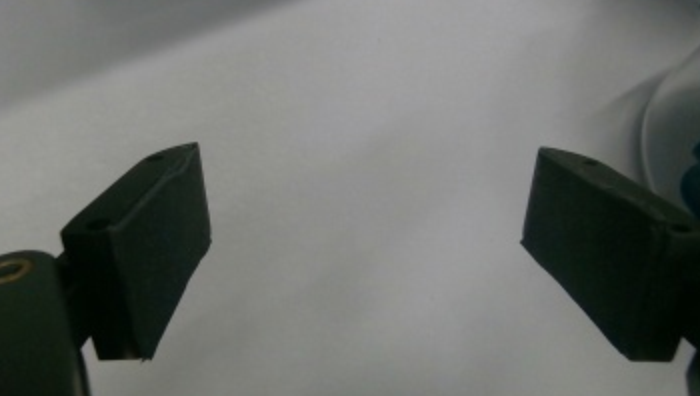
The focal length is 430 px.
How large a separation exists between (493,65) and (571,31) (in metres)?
0.05

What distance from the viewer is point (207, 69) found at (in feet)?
0.60

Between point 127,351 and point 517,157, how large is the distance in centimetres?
16.9

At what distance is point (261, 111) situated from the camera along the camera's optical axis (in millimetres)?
179

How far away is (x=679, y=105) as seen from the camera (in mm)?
200

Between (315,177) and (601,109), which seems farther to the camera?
(601,109)

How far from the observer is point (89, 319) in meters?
0.07

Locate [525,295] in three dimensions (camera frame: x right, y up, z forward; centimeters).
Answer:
(6.8, -3.7, 17.1)

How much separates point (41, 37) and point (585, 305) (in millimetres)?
216

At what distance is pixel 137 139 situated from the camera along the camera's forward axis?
0.542ft

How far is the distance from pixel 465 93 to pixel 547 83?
4.4 cm

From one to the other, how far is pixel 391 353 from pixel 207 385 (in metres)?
0.06

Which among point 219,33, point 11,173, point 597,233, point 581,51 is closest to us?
point 597,233

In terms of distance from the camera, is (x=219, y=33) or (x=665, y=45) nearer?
(x=219, y=33)

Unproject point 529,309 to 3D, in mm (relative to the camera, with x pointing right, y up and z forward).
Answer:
(68, -42, 169)

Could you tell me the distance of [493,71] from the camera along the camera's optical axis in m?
0.21

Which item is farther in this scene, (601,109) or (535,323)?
(601,109)

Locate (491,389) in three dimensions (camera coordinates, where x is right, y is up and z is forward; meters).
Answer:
(0.050, -0.067, 0.156)

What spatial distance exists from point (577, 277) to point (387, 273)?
79 millimetres

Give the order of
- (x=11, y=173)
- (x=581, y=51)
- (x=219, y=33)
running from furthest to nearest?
(x=581, y=51), (x=219, y=33), (x=11, y=173)

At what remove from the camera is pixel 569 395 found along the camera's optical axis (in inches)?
6.32

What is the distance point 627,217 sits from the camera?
3.16 inches

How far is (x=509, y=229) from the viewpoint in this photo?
180 millimetres
